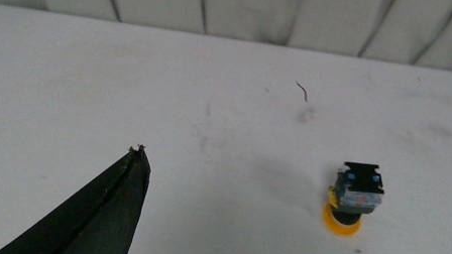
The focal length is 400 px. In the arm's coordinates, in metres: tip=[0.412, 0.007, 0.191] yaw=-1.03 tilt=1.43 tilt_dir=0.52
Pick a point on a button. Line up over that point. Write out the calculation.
Button: at (352, 198)
Spot straight below the gripper: below the image
Error right in the image ≈ 0.096 m
Error up in the image ≈ 0.135 m
Image right, in the arm's axes = (cos(yaw), sin(yaw)) = (cos(-1.03), sin(-1.03)) = (0.515, -0.857)
Image up, in the arm's axes = (-sin(yaw), cos(yaw)) = (0.857, 0.515)
Move = error right × image right + error up × image up = 0.096 × (0.515, -0.857) + 0.135 × (0.857, 0.515) = (0.165, -0.013) m
Goal = tip + move = (0.412, 0.007) + (0.165, -0.013) = (0.577, -0.006) m
Distance to move = √(0.165² + (-0.013)²) = 0.166 m
Lined up before moving (within 0.02 m)? 0.166 ≥ 0.02, so no
